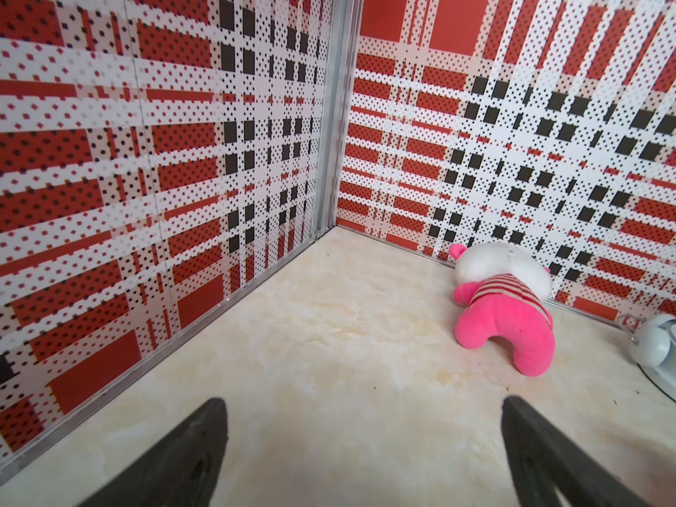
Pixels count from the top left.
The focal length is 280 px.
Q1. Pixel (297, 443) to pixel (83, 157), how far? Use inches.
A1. The distance is about 10.2 inches.

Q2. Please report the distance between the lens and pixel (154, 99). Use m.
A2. Approximately 0.256 meters.

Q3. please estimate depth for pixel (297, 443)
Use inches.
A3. Approximately 9.1 inches.

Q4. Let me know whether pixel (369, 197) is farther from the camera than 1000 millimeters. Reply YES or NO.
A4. NO

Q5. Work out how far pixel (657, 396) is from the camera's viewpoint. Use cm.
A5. Close to 30.6 centimeters.

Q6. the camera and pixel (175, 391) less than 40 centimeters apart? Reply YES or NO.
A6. YES

